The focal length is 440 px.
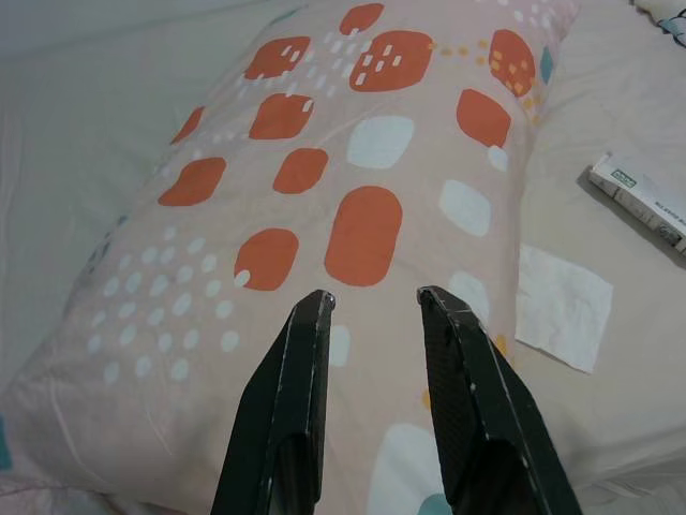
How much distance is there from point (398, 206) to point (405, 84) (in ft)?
0.409

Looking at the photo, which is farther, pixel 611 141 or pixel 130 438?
pixel 611 141

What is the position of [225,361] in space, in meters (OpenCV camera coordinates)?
(-0.076, 0.065, 0.276)

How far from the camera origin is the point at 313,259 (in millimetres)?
296

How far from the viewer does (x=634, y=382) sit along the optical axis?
36.9 cm

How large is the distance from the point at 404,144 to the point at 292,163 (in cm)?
8.8

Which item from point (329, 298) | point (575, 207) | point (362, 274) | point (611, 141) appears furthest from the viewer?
point (611, 141)

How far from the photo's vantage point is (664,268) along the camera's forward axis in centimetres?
42.8

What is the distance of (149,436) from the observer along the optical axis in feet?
0.902

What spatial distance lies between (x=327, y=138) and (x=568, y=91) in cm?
41.5

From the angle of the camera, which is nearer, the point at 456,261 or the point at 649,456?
the point at 456,261

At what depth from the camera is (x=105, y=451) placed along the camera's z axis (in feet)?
0.938

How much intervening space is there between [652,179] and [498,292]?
322mm

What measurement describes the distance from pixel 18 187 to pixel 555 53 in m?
0.713

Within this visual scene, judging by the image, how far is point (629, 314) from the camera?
40.2 cm

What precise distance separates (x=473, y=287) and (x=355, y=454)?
0.133 meters

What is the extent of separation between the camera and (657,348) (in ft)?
1.262

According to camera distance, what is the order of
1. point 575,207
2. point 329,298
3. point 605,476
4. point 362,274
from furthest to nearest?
1. point 575,207
2. point 605,476
3. point 362,274
4. point 329,298

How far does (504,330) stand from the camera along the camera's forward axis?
0.305 m

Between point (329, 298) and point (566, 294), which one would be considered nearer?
point (329, 298)

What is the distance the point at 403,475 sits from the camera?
0.816ft

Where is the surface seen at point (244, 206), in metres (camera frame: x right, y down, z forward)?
(-0.077, -0.039, 0.332)

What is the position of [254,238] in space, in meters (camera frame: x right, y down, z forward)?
(-0.066, -0.014, 0.314)
